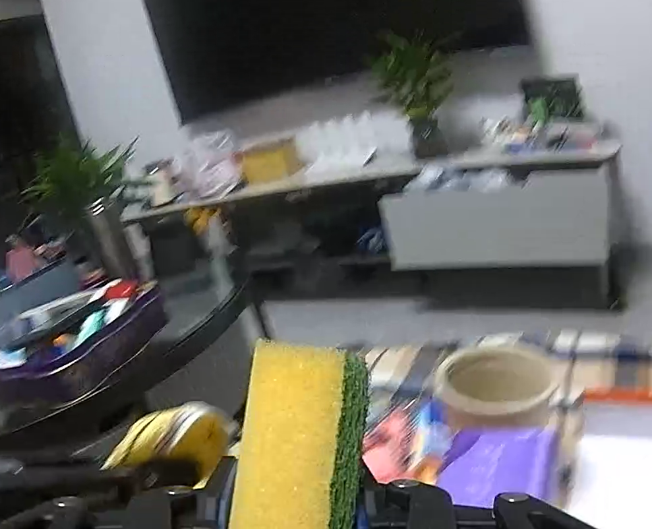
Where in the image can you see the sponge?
(292, 473)

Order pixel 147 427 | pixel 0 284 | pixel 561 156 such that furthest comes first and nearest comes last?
1. pixel 561 156
2. pixel 0 284
3. pixel 147 427

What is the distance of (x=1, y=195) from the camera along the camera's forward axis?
2959 millimetres

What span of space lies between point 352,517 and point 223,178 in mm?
1776

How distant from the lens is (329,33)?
5.420 feet

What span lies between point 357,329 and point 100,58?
6.072 ft

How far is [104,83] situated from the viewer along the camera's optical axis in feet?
7.356

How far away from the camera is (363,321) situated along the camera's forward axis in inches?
63.50

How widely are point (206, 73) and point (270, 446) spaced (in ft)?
6.748

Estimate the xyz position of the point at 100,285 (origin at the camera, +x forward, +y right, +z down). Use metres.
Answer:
(0.946, -0.453, 0.032)

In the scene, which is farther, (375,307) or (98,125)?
(98,125)

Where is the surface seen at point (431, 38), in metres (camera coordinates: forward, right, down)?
(1.519, 0.354, -0.753)

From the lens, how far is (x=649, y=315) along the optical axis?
1.236 meters

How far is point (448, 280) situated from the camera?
1.733m

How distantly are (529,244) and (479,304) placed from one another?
1.106ft

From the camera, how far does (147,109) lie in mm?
2194

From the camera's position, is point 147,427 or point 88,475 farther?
point 147,427

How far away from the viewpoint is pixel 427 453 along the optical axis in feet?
1.186
